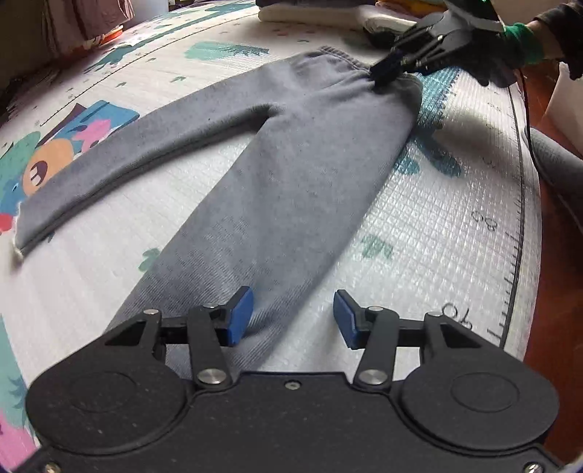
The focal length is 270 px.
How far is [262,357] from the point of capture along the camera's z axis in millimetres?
155

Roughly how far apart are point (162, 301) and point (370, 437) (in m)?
0.15

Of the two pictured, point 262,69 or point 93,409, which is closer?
point 93,409

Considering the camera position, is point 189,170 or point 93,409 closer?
point 93,409

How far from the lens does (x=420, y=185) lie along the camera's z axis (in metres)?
0.25

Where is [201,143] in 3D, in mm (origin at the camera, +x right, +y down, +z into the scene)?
(-99, -101, 274)

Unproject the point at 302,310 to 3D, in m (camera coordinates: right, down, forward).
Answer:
(0.007, 0.050, 0.177)

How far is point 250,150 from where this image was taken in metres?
0.24

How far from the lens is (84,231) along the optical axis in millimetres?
213

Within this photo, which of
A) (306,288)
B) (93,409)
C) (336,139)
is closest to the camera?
(93,409)

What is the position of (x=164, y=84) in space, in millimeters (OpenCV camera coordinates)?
(-216, -256, 372)

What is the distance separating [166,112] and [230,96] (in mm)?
83

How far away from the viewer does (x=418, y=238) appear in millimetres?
212

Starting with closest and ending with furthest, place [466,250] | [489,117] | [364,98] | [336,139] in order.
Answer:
[466,250] < [336,139] < [364,98] < [489,117]

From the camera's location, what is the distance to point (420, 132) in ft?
0.97

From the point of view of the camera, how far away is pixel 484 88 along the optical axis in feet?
1.39

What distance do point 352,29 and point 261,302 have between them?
26.70 inches

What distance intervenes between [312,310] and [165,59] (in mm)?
586

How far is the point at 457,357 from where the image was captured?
0.200 feet

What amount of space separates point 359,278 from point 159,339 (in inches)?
5.84

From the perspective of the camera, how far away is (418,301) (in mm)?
183

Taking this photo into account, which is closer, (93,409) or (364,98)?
(93,409)

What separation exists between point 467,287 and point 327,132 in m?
0.19
